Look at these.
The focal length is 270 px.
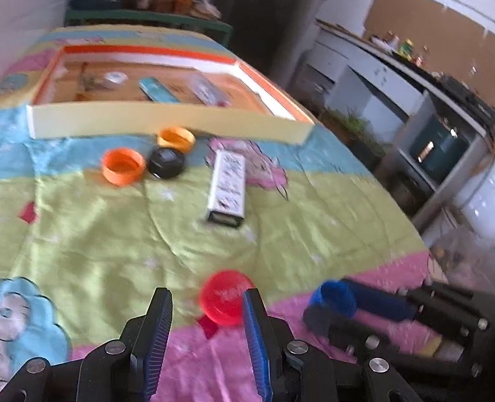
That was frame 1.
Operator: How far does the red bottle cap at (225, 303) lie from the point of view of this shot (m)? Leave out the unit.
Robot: 0.130
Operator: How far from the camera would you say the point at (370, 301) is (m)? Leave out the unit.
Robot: 0.154
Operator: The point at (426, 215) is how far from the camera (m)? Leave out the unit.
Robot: 1.105
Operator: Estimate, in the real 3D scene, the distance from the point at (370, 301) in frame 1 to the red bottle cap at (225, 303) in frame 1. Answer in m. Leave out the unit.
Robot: 0.095
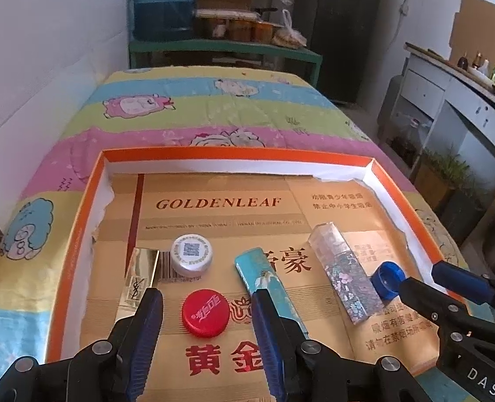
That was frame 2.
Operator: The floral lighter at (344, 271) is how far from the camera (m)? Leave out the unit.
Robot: 0.180
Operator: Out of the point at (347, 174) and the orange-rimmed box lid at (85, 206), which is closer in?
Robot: orange-rimmed box lid at (85, 206)
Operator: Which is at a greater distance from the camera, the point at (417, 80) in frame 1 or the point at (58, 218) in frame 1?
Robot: point at (417, 80) in frame 1
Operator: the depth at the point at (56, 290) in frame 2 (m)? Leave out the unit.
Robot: 0.118
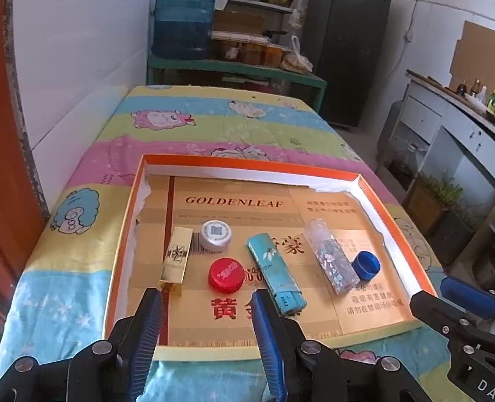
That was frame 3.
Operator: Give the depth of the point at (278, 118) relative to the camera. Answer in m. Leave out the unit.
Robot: 0.590
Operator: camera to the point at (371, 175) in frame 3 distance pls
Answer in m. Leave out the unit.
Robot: 0.466
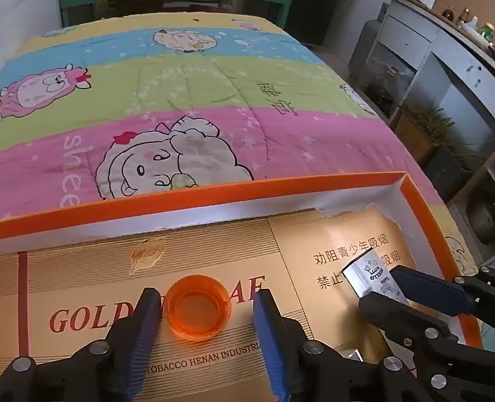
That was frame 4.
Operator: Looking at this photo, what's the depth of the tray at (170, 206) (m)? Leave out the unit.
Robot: 0.128
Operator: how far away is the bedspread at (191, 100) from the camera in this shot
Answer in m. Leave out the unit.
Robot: 0.228
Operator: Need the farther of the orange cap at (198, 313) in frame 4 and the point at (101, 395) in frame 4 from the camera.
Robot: orange cap at (198, 313) in frame 4
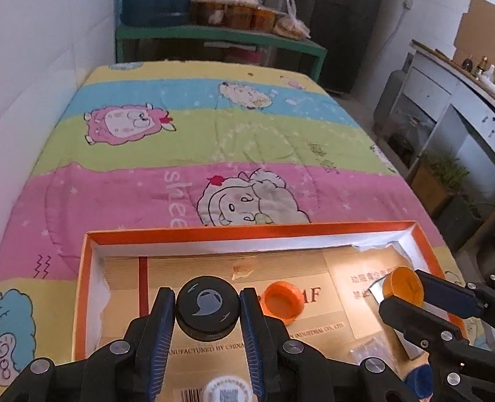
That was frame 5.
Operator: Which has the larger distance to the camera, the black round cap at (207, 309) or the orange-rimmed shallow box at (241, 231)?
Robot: orange-rimmed shallow box
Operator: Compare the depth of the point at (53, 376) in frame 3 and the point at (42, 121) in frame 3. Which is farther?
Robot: point at (42, 121) in frame 3
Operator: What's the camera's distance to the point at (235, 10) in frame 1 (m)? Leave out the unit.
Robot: 1.862
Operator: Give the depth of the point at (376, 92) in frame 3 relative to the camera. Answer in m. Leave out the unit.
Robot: 2.183
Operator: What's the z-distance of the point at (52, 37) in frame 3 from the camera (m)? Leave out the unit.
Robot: 0.195
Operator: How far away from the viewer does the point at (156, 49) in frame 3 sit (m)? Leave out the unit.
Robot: 0.994
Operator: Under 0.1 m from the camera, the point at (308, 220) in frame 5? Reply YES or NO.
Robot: NO
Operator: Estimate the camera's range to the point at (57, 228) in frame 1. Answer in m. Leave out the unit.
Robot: 0.131
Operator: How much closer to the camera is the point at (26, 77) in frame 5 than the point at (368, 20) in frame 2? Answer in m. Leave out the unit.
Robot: 1.525
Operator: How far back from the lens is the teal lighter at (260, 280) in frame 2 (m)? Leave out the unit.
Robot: 0.172
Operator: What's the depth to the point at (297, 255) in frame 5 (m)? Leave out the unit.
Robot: 0.218
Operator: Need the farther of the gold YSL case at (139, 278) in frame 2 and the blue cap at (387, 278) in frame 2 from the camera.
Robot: blue cap
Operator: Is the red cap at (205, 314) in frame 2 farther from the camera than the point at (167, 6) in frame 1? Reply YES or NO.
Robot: NO
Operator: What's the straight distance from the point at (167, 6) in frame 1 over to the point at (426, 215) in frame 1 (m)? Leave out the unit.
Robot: 1.577
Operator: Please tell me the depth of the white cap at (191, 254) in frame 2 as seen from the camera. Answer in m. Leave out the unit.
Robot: 0.177
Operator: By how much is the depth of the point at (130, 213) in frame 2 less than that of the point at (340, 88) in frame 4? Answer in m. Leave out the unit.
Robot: 0.110
